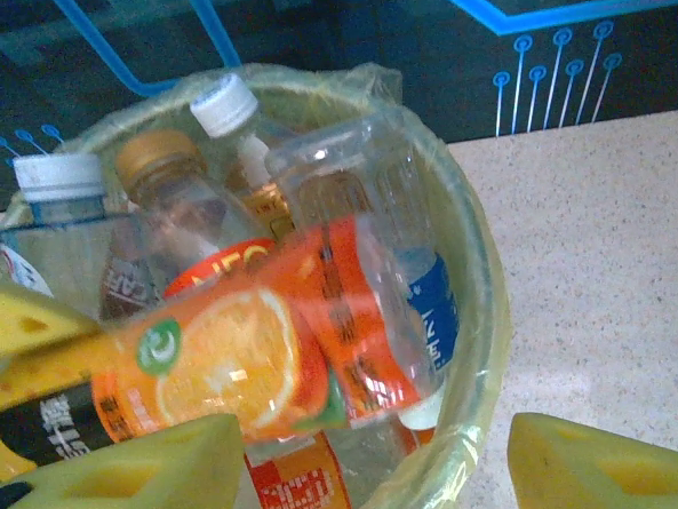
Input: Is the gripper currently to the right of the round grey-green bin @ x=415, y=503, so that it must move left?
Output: no
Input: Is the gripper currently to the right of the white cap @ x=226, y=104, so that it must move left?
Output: yes
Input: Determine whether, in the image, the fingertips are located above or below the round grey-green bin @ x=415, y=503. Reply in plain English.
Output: The fingertips appear above the round grey-green bin @ x=415, y=503 in the image.
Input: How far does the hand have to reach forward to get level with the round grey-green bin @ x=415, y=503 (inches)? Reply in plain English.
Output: In the pointing direction, the distance still to close between the jaws and the round grey-green bin @ x=415, y=503 is 1.1 in.
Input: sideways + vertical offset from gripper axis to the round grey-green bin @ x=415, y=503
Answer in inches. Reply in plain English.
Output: In the gripper's own frame, pointing the fingers straight at the round grey-green bin @ x=415, y=503 calls for a shift of 0.5 in to the right and 2.3 in down.
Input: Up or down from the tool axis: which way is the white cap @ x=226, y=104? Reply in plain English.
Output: In the end effector's frame, pointing straight at the white cap @ x=226, y=104 requires the gripper to move up.
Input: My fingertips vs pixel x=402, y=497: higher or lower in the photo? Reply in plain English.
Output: In the photo, the fingertips appear higher than pixel x=402, y=497.
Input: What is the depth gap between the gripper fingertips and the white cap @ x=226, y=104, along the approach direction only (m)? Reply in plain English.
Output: To be level with the white cap @ x=226, y=104, the gripper must still advance 0.159 m.
